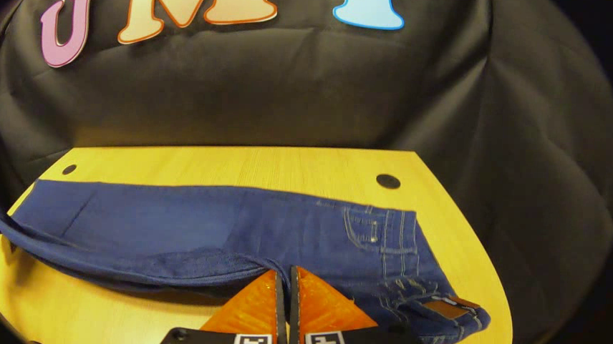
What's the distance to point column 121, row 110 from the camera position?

Approximately 46.4 centimeters

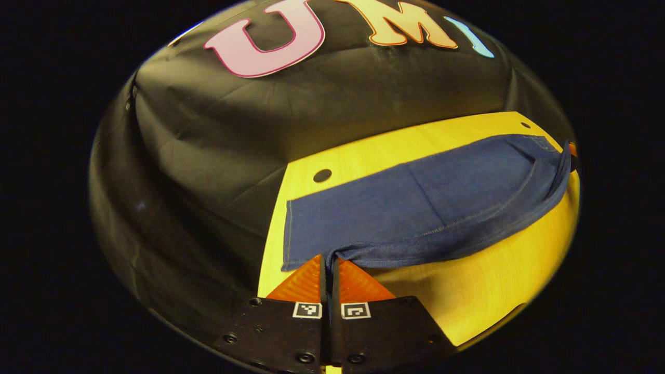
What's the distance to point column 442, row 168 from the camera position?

Approximately 30.0 centimeters

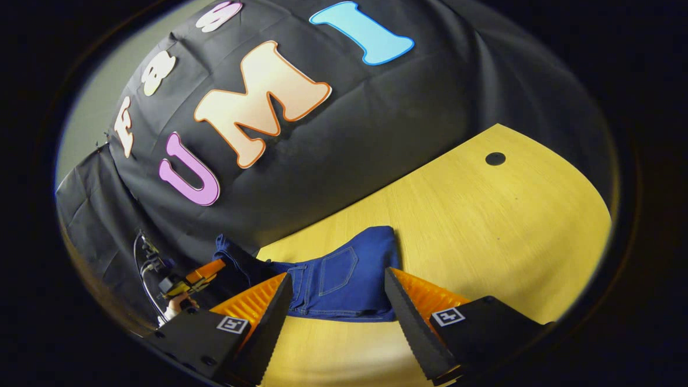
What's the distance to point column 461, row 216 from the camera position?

Approximately 33.2 centimeters

